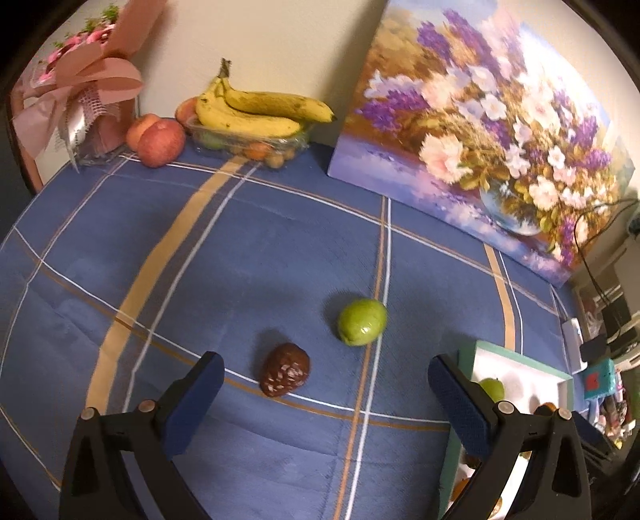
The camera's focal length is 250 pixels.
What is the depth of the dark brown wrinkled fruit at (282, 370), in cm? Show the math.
Actual span ≈ 3.3 cm
Edge pixels: (267, 355), (299, 387)
Span in pixels = √((299 − 267)² + (387 − 355)²) = 45 px
Depth = focal length × actual span ÷ span in pixels = 250 × 3.3 ÷ 45 = 18.3 cm
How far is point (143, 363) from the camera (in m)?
0.16
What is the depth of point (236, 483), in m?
0.13
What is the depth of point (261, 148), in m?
0.30
